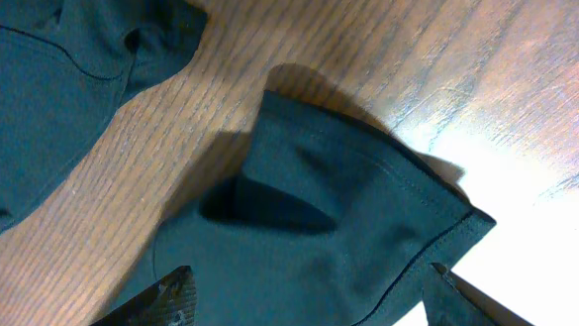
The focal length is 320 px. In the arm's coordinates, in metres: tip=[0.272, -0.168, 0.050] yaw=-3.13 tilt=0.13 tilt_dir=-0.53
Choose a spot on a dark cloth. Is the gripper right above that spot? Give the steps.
Dark cloth: pixel (311, 239)
Where the gripper would land: (316, 234)
Offset right in the image ≈ -0.002 m
Offset up in the image ≈ -0.003 m
Image right, in the arm's axes = (cos(yaw), sin(yaw)) = (cos(-3.13), sin(-3.13)) = (-1.000, -0.012)
Image up, in the arm's axes = (-sin(yaw), cos(yaw)) = (0.012, -1.000)
Move = offset right × image right + offset up × image up = -0.002 × (-1.000, -0.012) + (-0.003) × (0.012, -1.000) = (0.002, 0.003) m
New position = tip + move = (0.272, -0.168) + (0.002, 0.003) = (0.274, -0.165) m
Distance to move = √(0.002² + 0.003²) = 0.004 m
Lined up (within 0.02 m)? 0.004 < 0.02, so yes
